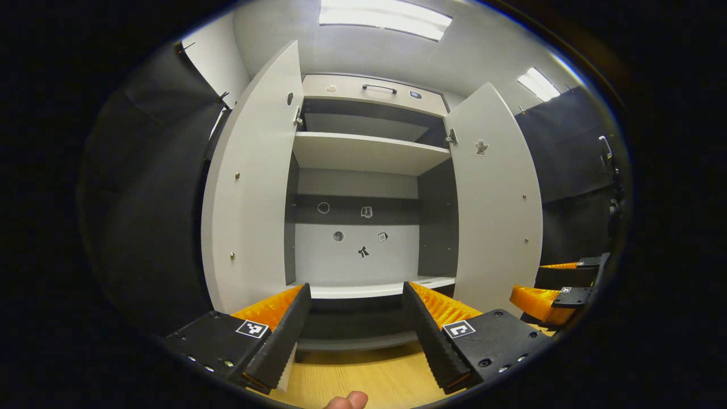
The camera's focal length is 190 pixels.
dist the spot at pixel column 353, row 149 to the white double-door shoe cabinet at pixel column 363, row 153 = 33mm
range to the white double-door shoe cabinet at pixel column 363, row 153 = 449mm
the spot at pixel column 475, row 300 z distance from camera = 288mm
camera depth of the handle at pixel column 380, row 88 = 391mm
